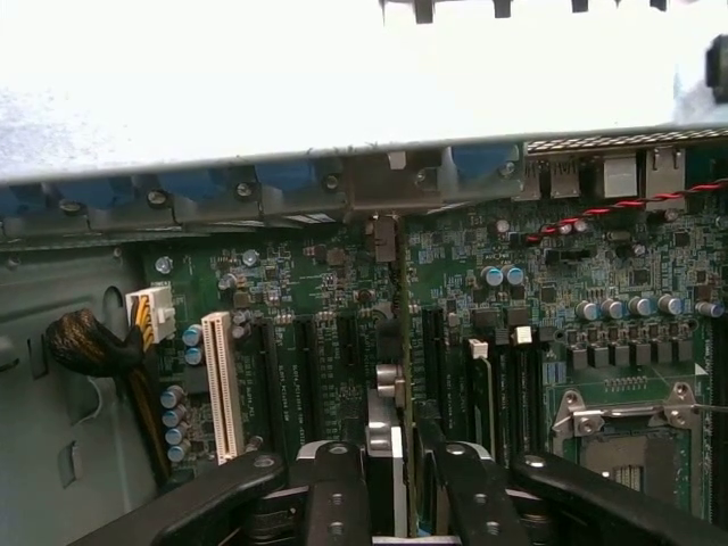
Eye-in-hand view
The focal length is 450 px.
1. I wonder if the motherboard at pixel (329, 297) is further away from the camera than the point at (613, 52). Return a boolean.
True
2. Which would the camera see as farther away: the processor socket at pixel (626, 421) or the point at (556, 34)?
The processor socket at pixel (626, 421).
3. distance from camera to the point at (286, 509)?
3.8 inches.
4. how far the point at (613, 52) from the point at (87, 494)
8.3 inches.
5. How far apart are the motherboard at pixel (329, 297) and the processor socket at pixel (626, 421) in real space, point to point?
6.3 inches.
6. How far does the point at (286, 443) lie from the point of view of this shot?
8.7 inches.
7. Depth of the point at (114, 234) from the viewer?
4.9 inches.
8. Tell me the distance between the point at (114, 234) and the point at (46, 328).
2.4 inches.
